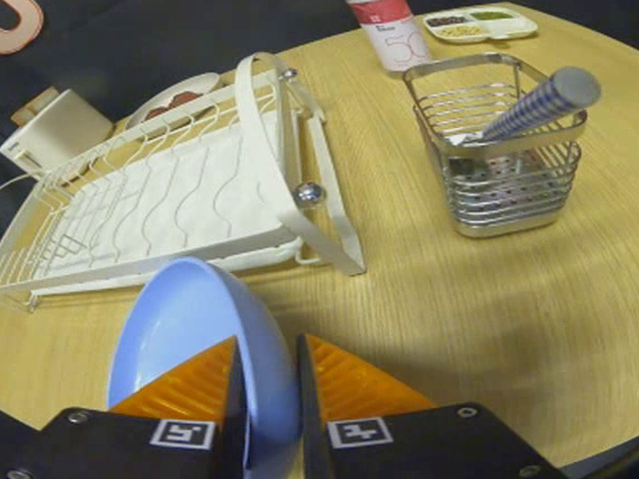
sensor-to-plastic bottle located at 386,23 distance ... 31.4 cm
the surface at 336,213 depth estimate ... 25.8 cm
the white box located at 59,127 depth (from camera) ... 49.3 cm
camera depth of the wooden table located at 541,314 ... 17.0 cm
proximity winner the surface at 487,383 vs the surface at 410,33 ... the surface at 487,383
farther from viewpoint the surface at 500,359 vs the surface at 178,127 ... the surface at 178,127
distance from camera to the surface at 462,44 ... 36.0 cm
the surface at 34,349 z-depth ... 31.2 cm
